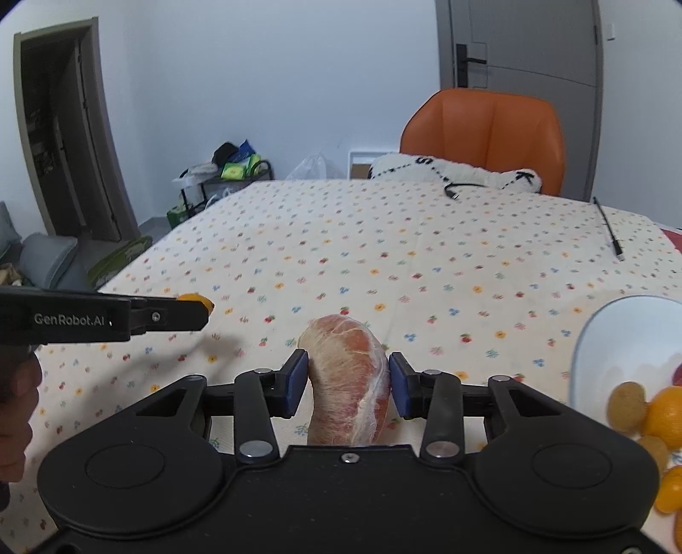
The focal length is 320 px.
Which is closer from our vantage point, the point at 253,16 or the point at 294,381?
the point at 294,381

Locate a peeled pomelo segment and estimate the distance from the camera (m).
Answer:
[350,384], 0.114 m

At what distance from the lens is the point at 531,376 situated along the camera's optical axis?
0.539 ft

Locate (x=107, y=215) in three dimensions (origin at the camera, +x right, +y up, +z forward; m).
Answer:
(-2.133, 0.568, 2.143)

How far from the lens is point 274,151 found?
5.772ft

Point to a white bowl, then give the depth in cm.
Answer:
(618, 337), 14.4 cm

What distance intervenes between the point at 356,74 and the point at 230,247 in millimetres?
1481

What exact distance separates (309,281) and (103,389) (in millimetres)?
191

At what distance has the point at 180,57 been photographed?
1493 millimetres

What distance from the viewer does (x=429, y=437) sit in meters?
0.061

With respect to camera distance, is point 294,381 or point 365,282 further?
point 365,282

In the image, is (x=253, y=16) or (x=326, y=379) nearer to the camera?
(x=326, y=379)

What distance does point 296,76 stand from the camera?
146.0cm

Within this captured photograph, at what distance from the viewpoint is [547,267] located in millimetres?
256

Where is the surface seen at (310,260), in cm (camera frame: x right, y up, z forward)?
(-3.7, 1.9, 29.4)

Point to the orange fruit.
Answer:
(196, 298)

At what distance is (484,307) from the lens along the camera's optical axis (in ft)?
0.724

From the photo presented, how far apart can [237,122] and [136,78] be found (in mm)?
1083

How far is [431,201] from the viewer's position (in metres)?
0.402

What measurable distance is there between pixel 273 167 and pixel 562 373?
6.267ft
